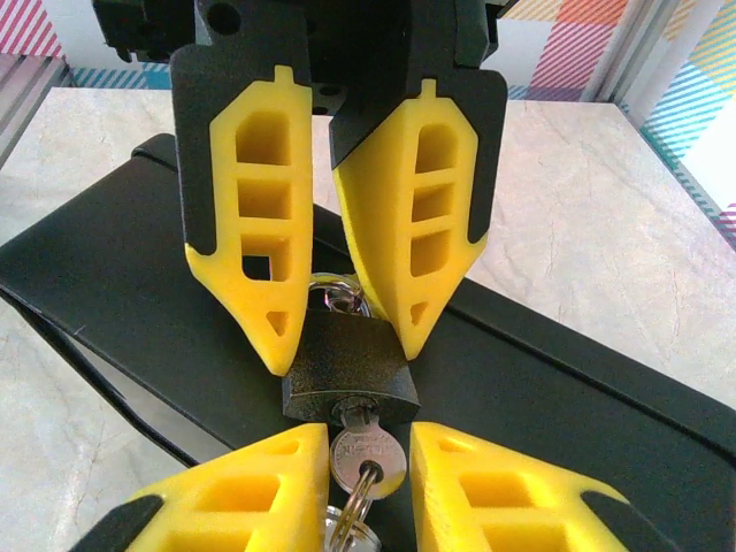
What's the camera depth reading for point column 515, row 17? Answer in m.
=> 0.568 meters
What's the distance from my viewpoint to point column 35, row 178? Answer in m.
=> 0.418 meters
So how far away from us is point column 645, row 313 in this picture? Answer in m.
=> 0.383 meters
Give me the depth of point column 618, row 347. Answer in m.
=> 0.358 meters
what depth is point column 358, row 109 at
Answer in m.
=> 0.123 meters
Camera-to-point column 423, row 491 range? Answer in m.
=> 0.076 meters
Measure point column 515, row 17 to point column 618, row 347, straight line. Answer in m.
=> 0.440 meters
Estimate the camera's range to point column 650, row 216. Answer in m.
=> 0.463 meters
